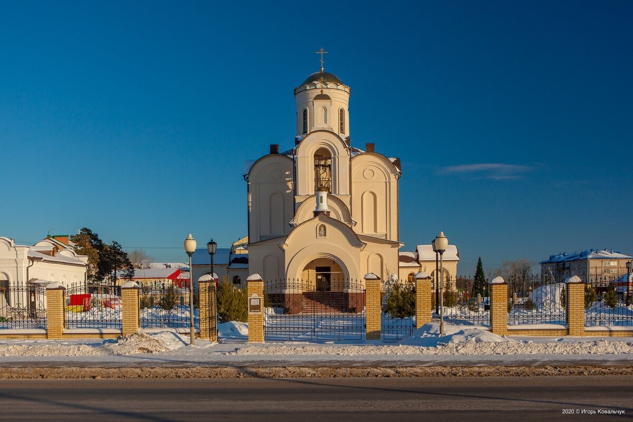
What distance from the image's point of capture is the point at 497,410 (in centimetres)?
896

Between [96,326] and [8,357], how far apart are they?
7717 millimetres

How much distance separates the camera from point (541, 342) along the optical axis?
15.4 metres

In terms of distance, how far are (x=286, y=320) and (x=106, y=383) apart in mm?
14183

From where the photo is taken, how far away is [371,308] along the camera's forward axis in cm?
1767

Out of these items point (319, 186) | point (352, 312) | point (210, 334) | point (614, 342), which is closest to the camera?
point (614, 342)

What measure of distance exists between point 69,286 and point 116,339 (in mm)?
26772

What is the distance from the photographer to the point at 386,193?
38031 millimetres

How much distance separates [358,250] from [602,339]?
15843mm

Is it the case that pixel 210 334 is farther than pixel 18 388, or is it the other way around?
pixel 210 334

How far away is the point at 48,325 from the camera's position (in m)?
18.3

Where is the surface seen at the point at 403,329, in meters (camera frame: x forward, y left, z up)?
(20.45, -2.81, -3.82)

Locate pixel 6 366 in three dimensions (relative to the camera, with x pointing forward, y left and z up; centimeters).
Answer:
(1334, 651, -328)

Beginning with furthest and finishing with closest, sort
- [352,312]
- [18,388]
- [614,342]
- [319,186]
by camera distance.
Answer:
[319,186]
[352,312]
[614,342]
[18,388]

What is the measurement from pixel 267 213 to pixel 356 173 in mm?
6015

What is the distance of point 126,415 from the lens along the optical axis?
8.94m

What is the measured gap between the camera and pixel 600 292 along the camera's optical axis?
33.8 m

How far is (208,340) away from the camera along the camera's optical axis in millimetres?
17469

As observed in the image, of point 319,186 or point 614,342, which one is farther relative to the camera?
point 319,186

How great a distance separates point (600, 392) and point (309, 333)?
10.7 m

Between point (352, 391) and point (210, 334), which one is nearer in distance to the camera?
point (352, 391)

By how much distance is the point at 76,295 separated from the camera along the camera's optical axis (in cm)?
3083

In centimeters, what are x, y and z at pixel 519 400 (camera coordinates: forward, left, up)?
(960, -307, -286)
